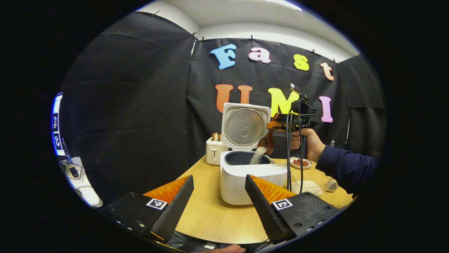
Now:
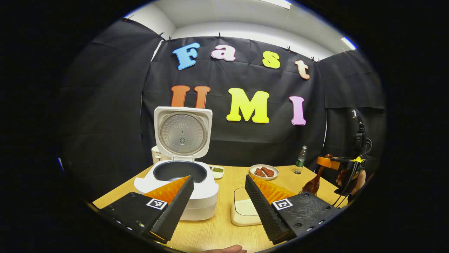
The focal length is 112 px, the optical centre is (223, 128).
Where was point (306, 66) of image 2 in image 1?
[330, 68]
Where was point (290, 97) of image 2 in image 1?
[319, 97]
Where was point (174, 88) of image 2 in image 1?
[218, 86]
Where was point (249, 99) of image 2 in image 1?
[286, 98]
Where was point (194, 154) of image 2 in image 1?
[252, 145]
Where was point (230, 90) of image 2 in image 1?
[269, 90]
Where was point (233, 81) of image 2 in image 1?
[271, 82]
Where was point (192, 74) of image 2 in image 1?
[232, 74]
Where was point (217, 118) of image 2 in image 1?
hidden
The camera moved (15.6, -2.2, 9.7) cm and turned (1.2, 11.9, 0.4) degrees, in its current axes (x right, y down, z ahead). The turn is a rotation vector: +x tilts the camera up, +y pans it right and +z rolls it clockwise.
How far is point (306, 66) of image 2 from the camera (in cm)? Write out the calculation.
Same point in image 1: (330, 68)
Lens distortion: too large to triangulate
Depth ≈ 71.6 cm
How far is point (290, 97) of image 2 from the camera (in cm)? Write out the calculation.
Same point in image 1: (319, 97)
Lens distortion: too large to triangulate
Depth ≈ 77.1 cm
